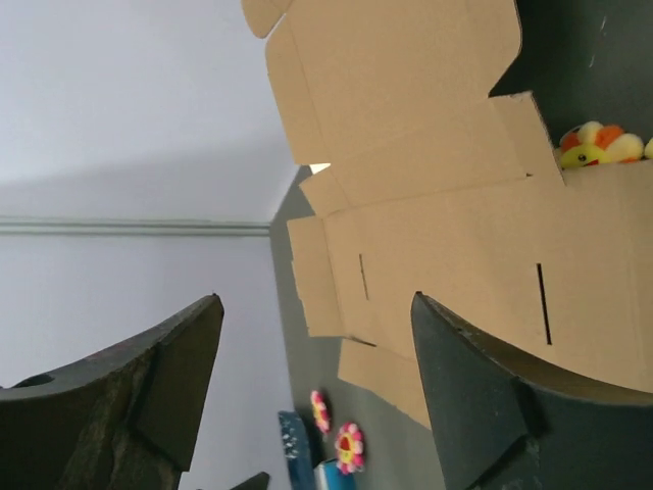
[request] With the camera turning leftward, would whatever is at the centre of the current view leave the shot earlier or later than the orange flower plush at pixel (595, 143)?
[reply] later
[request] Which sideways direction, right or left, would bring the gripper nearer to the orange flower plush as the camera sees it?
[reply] right
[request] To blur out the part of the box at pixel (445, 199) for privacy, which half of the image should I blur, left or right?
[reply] right
